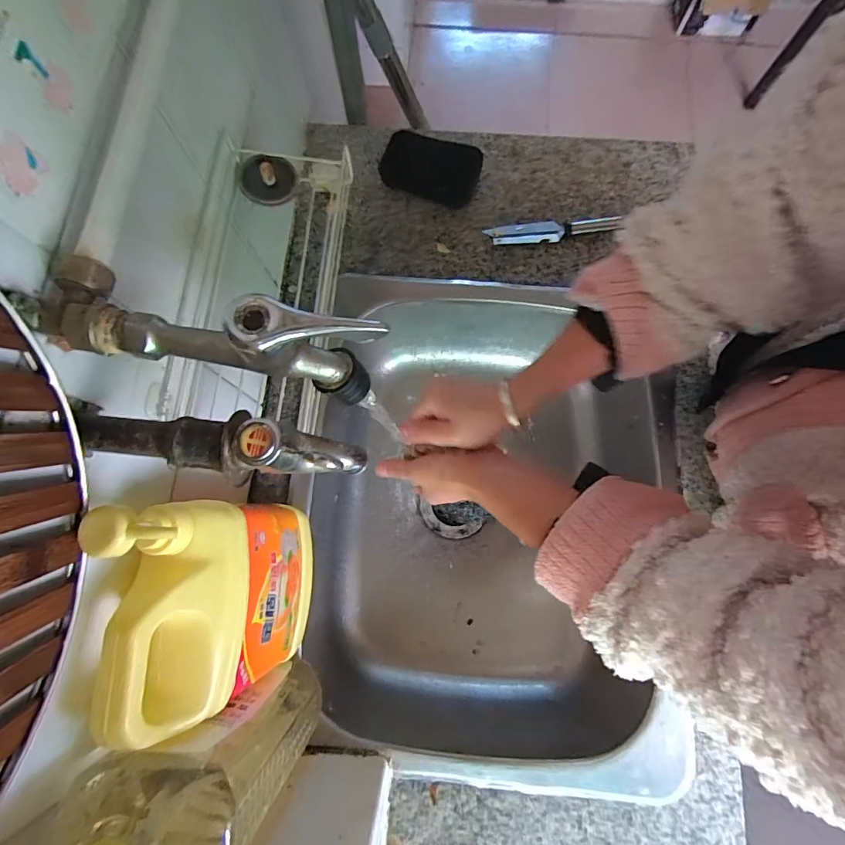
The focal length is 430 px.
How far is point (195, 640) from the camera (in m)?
0.29
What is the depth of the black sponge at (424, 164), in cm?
57.8
